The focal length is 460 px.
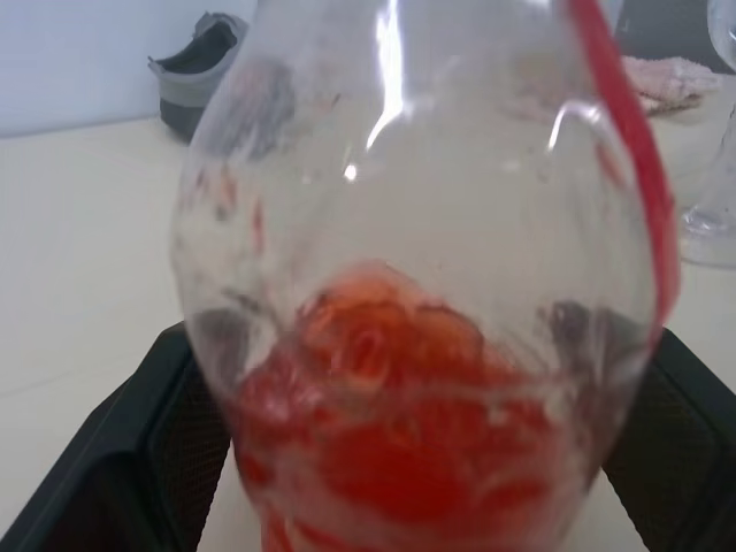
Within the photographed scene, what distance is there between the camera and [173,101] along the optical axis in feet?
1.21

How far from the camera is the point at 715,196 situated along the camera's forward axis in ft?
0.85

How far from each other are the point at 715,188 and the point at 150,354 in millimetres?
310

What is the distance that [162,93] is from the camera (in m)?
0.38

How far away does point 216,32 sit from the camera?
0.38 metres

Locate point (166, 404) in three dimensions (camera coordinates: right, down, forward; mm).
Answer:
(-28, 17, 62)

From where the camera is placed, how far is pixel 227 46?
36.3cm

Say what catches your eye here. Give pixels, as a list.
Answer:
- bottle (415,289)

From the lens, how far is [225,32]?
0.35 meters

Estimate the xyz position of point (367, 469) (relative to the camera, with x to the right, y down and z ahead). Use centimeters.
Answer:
(0.0, 2.9, 6.7)

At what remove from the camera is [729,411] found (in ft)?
0.20

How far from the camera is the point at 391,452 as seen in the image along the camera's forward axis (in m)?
0.07
